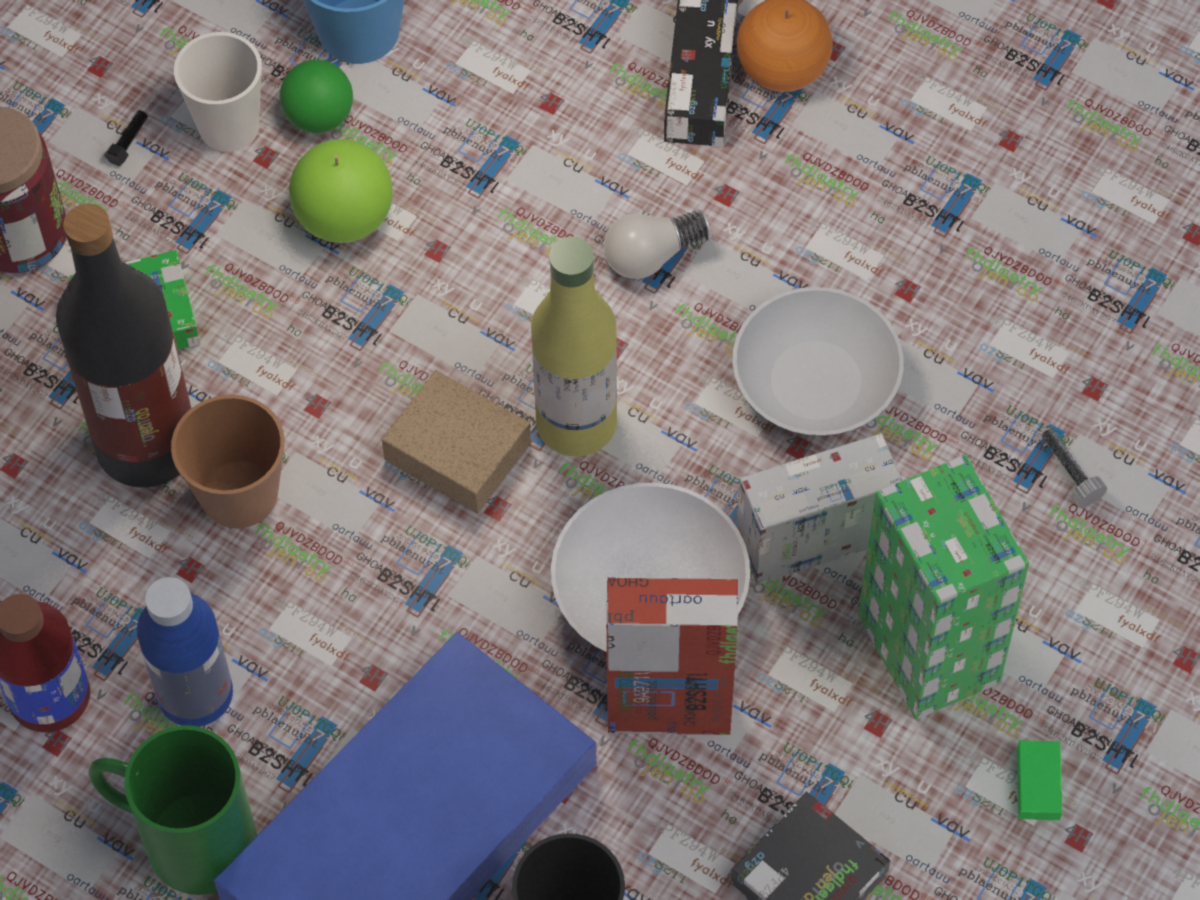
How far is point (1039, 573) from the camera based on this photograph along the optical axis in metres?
2.34

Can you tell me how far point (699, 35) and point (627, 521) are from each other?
417 millimetres

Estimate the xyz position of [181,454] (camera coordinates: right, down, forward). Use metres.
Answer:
(-0.299, 0.003, 2.321)

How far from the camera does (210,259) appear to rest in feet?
8.11

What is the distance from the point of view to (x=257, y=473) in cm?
238.0

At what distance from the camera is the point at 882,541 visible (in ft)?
7.18

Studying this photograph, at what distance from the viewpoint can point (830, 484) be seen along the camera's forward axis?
2.28 meters

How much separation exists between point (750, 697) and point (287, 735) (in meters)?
0.33

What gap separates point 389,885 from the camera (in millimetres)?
2187

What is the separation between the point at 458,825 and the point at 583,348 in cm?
34.1

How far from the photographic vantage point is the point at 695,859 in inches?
88.10

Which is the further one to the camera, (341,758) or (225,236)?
(225,236)

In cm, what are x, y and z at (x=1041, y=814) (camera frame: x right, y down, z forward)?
(30.4, 25.1, 224.0)

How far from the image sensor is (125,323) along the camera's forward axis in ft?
7.22

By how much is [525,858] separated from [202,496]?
372 millimetres

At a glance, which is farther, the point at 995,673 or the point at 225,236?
the point at 225,236
